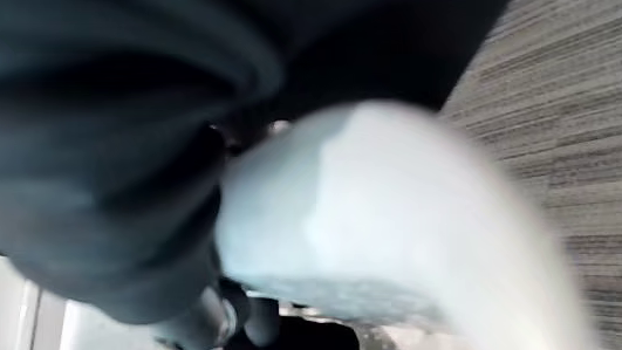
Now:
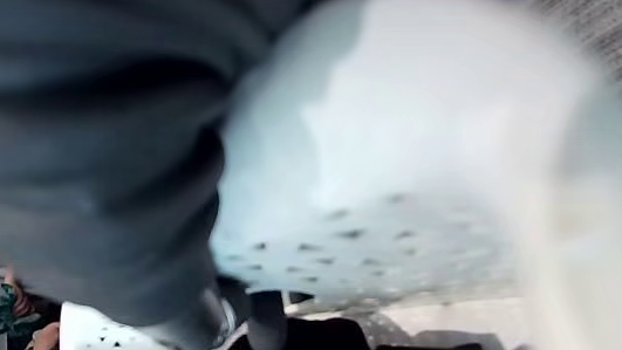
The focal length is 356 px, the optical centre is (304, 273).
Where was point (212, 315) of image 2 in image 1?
on the gripper
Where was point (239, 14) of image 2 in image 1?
on the gripper
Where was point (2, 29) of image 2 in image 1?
on the gripper
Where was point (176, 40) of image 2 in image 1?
on the gripper
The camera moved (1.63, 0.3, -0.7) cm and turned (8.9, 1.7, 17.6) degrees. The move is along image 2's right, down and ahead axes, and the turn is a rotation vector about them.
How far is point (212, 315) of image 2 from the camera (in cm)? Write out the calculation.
Match in image 1: it moves with the camera, so can't triangulate
Estimated depth ≈ 10.1 cm
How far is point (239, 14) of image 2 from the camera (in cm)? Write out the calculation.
Match in image 1: it moves with the camera, so can't triangulate
Estimated depth ≈ 4.5 cm
